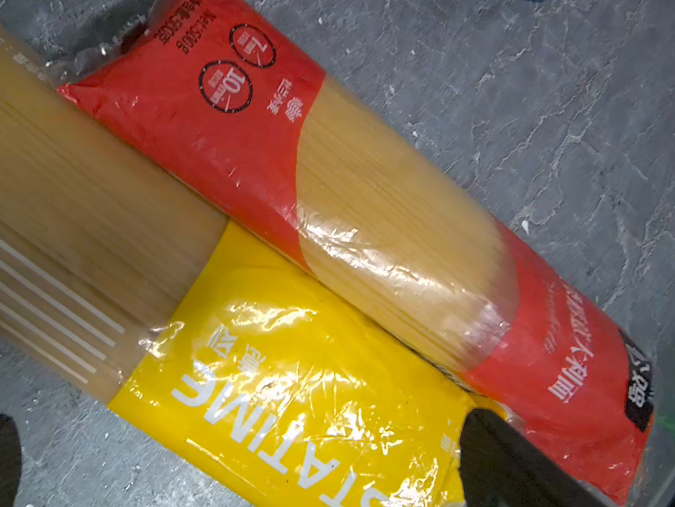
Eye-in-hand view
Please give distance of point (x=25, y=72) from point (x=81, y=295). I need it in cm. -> Approx. 7.6 centimeters.
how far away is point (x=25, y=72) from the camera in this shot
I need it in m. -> Approx. 0.133 meters.
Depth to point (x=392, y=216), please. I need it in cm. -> Approx. 18.9 centimeters.
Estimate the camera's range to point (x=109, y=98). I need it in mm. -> Approx. 134 millimeters.
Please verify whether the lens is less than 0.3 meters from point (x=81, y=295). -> Yes.
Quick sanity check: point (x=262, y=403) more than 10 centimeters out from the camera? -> Yes.
